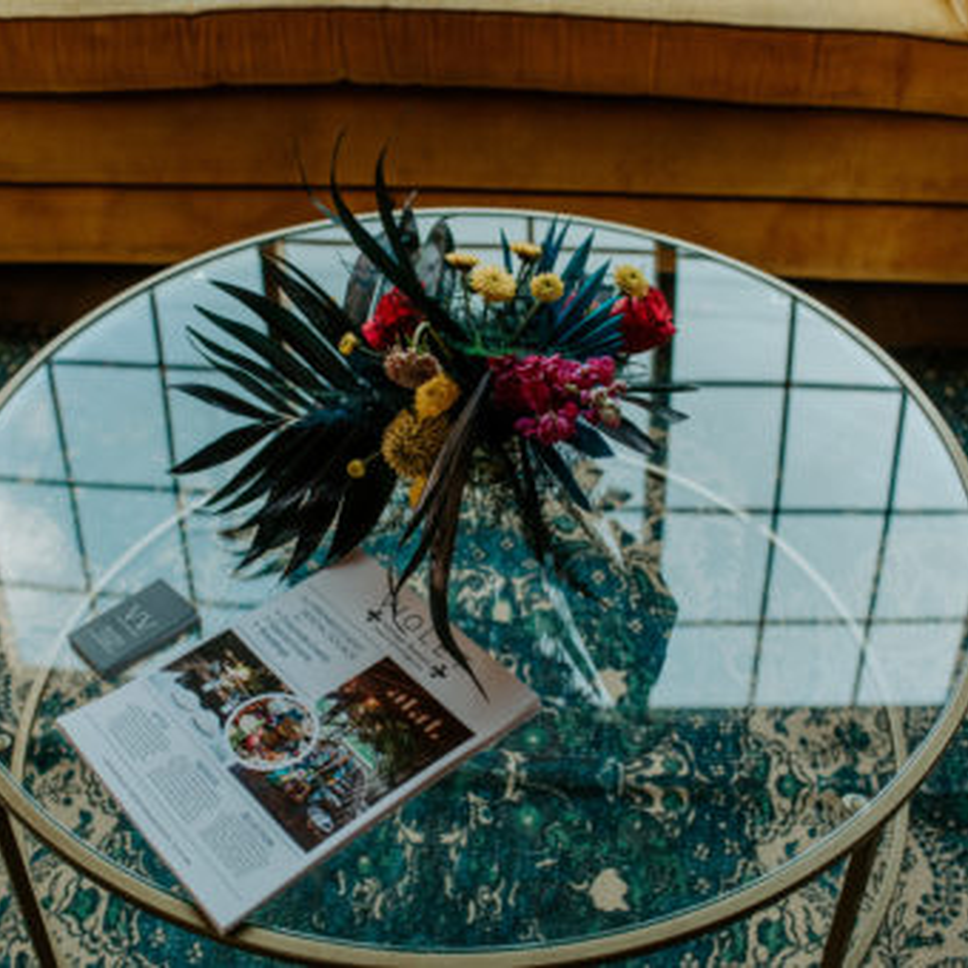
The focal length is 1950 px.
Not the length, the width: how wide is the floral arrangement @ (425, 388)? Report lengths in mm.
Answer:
423
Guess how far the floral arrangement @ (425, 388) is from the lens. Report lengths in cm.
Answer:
151.4
